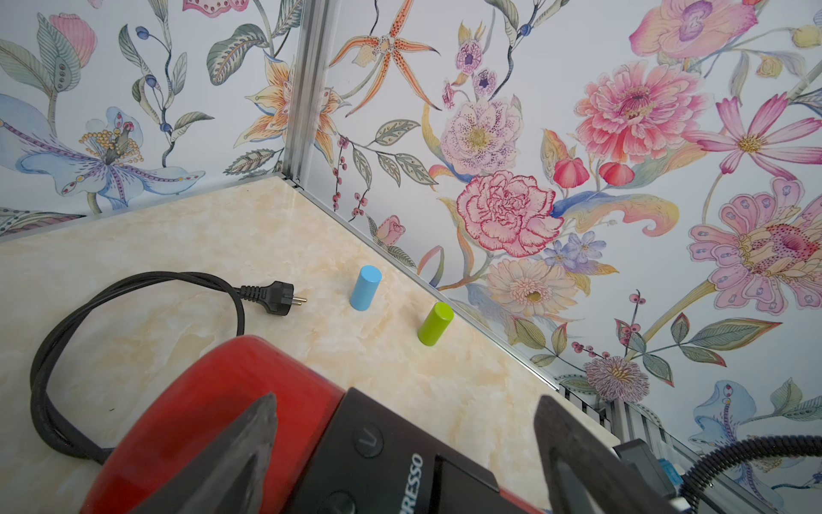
- So, are my fingers currently left of the green cylinder at (441, 315)? Return a boolean.
- true
- Lateral avoidance of the plug: which direction should the gripper move?
- right
- If the robot's other arm moved the blue cylinder at (369, 277) into line with this gripper, toward which side of the image would it move it?
- right
